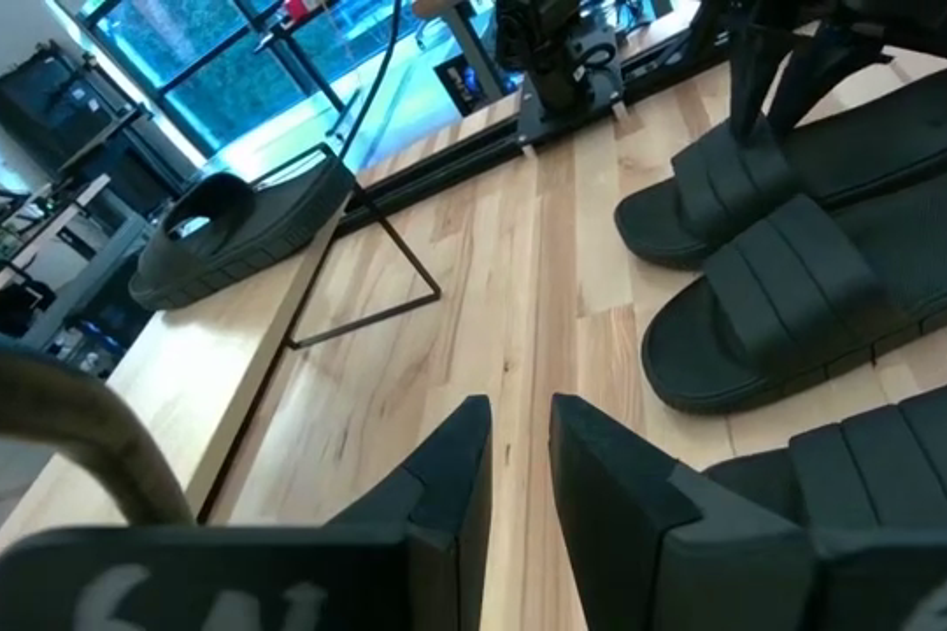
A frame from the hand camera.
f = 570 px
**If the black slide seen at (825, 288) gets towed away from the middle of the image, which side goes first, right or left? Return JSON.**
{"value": "right"}

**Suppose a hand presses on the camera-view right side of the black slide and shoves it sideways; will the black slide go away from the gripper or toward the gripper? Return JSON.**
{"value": "toward the gripper"}

